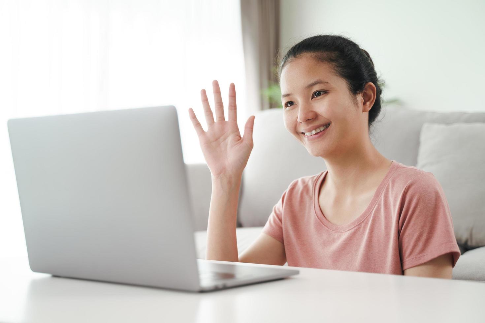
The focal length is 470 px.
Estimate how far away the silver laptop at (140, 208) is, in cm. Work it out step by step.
Endpoints: (30, 270), (298, 272)
Real span ≈ 35.2 cm
Span in the image = √((298 - 30)² + (272 - 270)²) = 268 px
Distance from the camera = focal length × real span / span in the image = 470 × 35.2 / 268 = 61.7 cm
